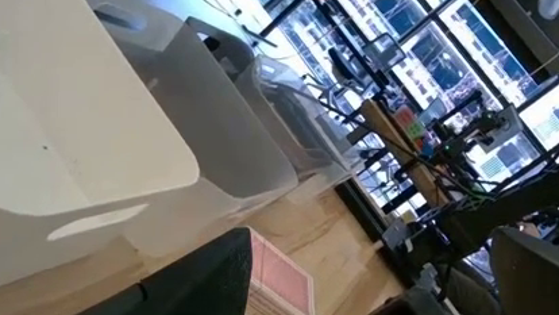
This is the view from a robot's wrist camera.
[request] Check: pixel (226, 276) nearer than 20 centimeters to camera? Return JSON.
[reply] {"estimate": true}
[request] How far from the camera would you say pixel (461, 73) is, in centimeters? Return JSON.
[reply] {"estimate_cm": 433.4}
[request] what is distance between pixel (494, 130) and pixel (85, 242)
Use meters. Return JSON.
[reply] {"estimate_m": 2.810}
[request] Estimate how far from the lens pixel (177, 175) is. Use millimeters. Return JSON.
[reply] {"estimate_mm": 280}
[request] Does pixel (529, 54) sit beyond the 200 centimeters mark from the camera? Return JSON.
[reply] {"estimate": true}
